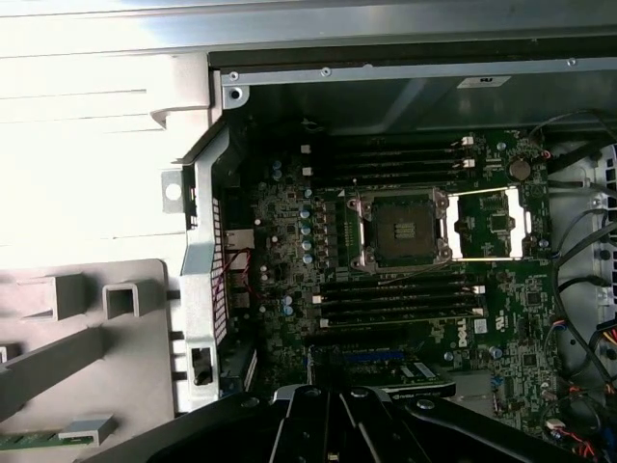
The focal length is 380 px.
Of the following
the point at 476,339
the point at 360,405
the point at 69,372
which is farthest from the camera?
the point at 476,339

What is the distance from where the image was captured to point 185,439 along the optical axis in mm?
88

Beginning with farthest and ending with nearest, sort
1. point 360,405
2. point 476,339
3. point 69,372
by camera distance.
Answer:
point 476,339 > point 69,372 > point 360,405

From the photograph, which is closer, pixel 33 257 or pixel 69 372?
pixel 69 372

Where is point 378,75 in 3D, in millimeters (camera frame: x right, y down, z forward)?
(39, -89, 208)

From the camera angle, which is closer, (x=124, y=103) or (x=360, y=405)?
(x=360, y=405)

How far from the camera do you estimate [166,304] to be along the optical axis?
0.369m

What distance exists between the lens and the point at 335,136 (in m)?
0.355

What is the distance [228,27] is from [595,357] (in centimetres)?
39.9

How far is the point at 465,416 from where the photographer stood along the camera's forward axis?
0.326 feet

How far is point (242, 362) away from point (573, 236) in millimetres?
338

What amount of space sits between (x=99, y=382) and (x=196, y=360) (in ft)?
0.732

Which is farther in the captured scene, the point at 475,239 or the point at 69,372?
the point at 475,239

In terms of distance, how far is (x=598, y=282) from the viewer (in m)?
0.368

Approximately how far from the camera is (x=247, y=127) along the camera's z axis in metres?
0.293

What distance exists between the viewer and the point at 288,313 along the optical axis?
34.7cm

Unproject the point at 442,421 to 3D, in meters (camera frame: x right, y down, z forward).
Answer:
(0.035, 0.047, 0.097)

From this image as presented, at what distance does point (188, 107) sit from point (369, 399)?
0.171 m

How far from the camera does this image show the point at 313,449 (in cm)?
8.2

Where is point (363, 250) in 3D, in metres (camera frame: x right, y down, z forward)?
(0.053, 0.011, 0.353)

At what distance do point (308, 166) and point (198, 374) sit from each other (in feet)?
0.673

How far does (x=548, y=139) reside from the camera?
376 mm

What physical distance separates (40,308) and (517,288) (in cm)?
45.6
